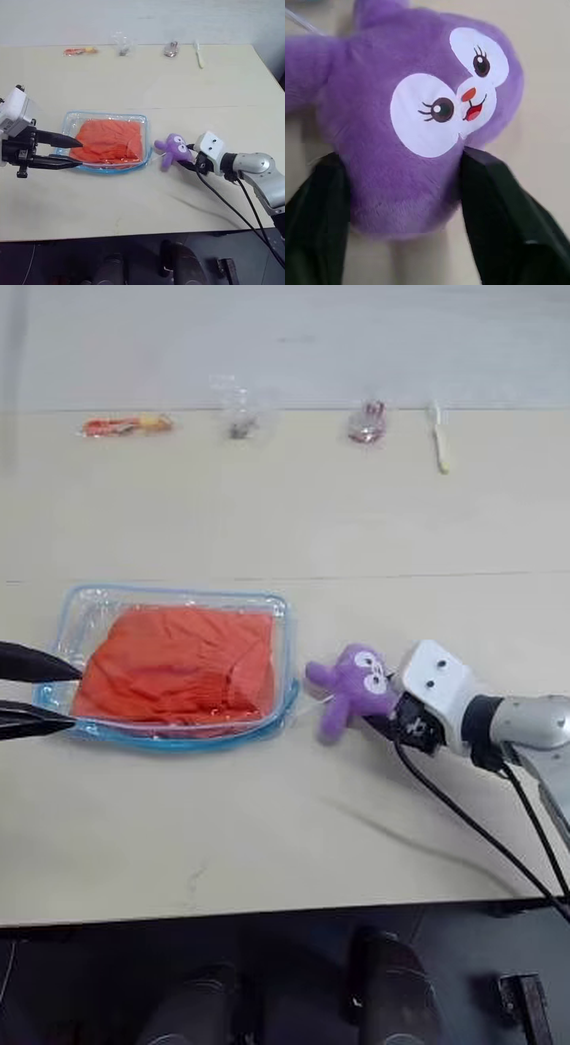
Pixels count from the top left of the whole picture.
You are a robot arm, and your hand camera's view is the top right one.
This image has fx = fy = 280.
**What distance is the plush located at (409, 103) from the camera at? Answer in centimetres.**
9 cm

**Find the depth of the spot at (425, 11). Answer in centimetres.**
11 cm

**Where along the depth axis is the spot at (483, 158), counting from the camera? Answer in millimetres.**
89 mm

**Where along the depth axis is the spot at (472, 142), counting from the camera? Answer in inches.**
4 in

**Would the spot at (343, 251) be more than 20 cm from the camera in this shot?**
no

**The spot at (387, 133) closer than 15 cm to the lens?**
yes

